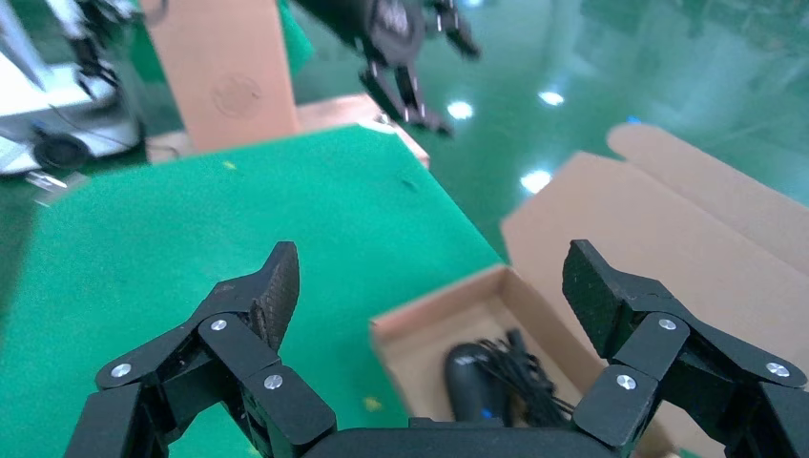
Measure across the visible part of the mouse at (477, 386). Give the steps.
True size ≈ 5.1 cm
Edges: (448, 393), (499, 381)
Size in the image = √((499 - 448)² + (393 - 381)²) = 52 px
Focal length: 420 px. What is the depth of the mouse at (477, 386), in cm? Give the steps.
Depth = focal length · true size / size in the image = 420 · 5.1 / 52 = 41.2 cm
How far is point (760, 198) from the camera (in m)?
0.38
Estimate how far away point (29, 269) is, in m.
0.53
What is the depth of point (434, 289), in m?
0.54
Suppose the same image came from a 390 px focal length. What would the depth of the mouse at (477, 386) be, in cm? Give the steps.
Depth = focal length · true size / size in the image = 390 · 5.1 / 52 = 38.2 cm
